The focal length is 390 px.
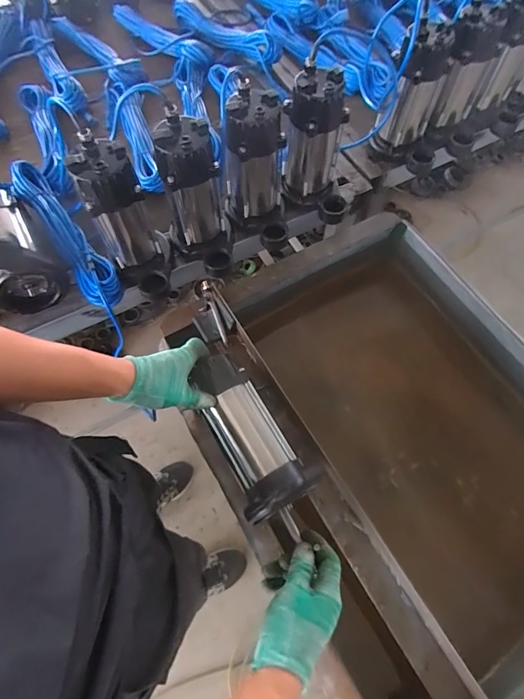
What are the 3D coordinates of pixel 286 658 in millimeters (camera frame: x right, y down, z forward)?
(23, 297, 371)

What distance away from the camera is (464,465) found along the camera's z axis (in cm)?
76.6

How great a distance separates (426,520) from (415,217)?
4.954 ft

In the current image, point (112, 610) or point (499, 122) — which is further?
point (499, 122)

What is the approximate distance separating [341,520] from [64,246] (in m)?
0.65

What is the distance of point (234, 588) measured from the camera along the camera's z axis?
1.16 meters

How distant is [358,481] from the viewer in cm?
79.0

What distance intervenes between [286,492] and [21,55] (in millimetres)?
1179

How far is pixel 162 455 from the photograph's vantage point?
1365 mm

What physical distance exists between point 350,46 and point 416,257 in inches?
23.92

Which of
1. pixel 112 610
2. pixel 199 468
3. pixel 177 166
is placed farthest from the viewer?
pixel 199 468

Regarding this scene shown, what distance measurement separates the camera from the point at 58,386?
417 millimetres

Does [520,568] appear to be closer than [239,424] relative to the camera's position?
No

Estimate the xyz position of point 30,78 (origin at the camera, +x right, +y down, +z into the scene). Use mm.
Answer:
(-550, -645, 917)

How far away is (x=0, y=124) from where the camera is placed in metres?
0.87

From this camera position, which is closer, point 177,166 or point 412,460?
point 177,166

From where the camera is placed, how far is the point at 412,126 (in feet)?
2.63

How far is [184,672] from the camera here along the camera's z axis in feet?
3.44

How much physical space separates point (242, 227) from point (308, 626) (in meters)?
0.65

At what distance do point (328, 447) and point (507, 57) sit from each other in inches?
34.35

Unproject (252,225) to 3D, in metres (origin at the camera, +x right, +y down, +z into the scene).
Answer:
(-0.019, -0.245, 0.762)

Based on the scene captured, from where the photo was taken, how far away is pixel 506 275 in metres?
1.60

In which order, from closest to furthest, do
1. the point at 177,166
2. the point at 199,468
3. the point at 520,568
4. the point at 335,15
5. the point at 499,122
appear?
the point at 177,166 → the point at 520,568 → the point at 499,122 → the point at 335,15 → the point at 199,468
